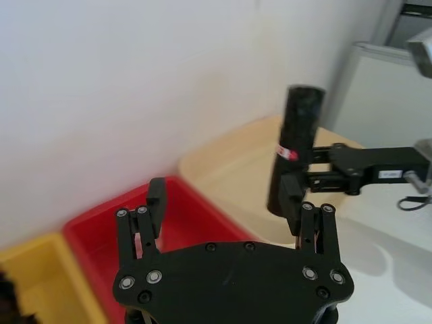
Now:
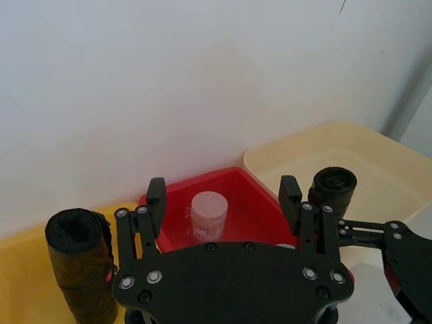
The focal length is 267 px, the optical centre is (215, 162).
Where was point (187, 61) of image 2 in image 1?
[93, 71]
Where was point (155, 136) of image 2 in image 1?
[68, 156]
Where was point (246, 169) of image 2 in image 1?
[181, 177]
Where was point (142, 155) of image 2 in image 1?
[56, 178]
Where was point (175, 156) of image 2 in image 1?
[98, 174]
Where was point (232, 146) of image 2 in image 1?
[165, 154]
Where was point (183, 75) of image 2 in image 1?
[92, 86]
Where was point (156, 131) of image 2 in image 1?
[68, 150]
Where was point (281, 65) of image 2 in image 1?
[205, 67]
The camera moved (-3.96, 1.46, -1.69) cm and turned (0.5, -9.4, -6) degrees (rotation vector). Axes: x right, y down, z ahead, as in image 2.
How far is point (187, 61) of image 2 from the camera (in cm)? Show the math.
In image 1: (93, 71)
Lens distortion: small
Without the rotation = (93, 71) rotated by (-0.5, 9.4, 6) degrees = (152, 69)
Parallax in x = 152 - 187 = -35 px
Pixels from centre = 152 - 215 = -63 px
Depth = (focal length * move right - pixels from centre * move ahead) / parallax = (267 * (-3.96) - (-63) * (-1.69)) / (-35) = (-1057.32 - 106.47) / (-35) = -1163.79 / (-35) = 33.3 cm
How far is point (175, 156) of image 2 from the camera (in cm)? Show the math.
In image 1: (98, 174)
Lens distortion: small
Without the rotation = (98, 174) rotated by (-0.5, 9.4, 6) degrees = (146, 166)
Parallax in x = 146 - 175 = -29 px
Pixels from centre = 146 - 215 = -69 px
Depth = (focal length * move right - pixels from centre * move ahead) / parallax = (267 * (-3.96) - (-69) * (-1.69)) / (-29) = (-1057.32 - 116.61) / (-29) = -1173.93 / (-29) = 40.5 cm
